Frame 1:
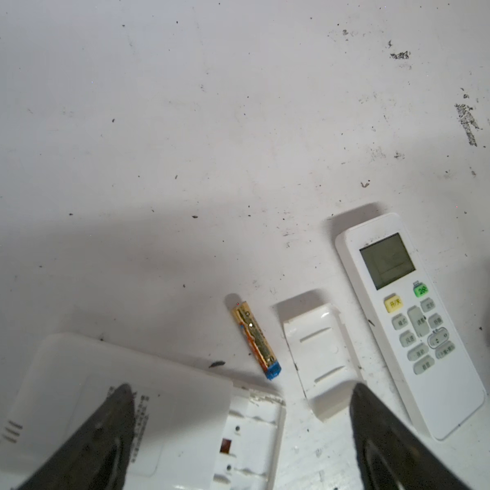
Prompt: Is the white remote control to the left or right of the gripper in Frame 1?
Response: Right.

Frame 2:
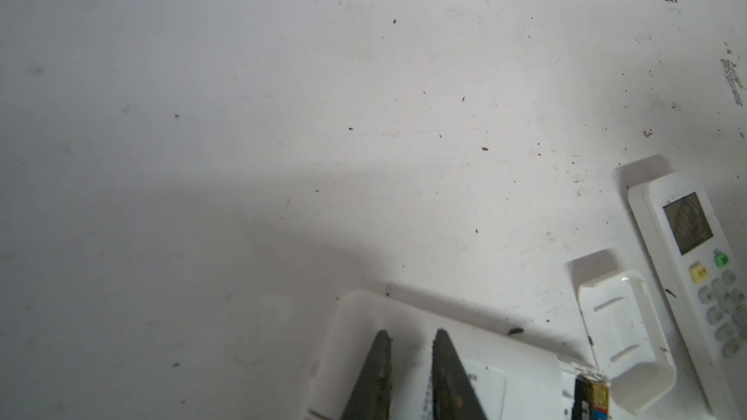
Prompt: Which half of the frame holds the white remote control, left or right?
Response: Right.

